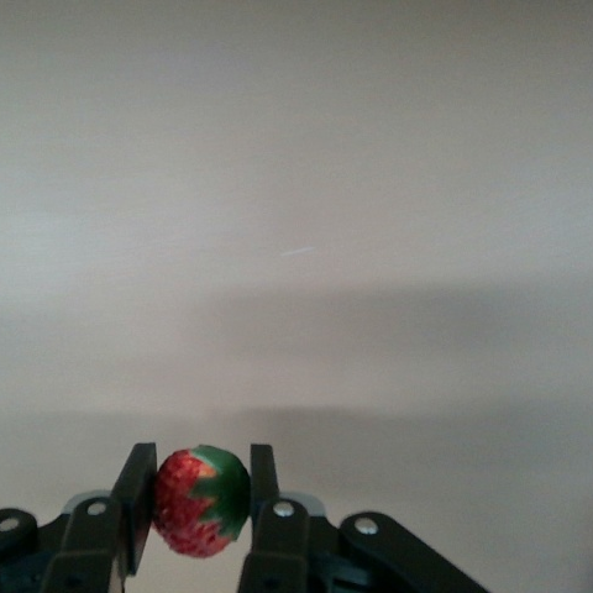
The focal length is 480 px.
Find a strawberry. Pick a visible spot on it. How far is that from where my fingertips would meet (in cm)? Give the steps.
Where the fingertips would meet: pixel (205, 472), depth ≈ 16.4 cm
Strawberry: pixel (201, 488), depth ≈ 14.0 cm
Ahead = object depth - fingertip depth = 14.0 - 16.4 = -2.4 cm
Right of the fingertips ≈ 0.1 cm
Down from the fingertips ≈ -0.4 cm
Total distance = √(ahead² + right² + down²) = √((-2.4)² + 0.1² + (-0.4)²) = 2.4 cm
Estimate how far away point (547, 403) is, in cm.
21.9
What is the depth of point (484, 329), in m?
0.218
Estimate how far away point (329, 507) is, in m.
0.229
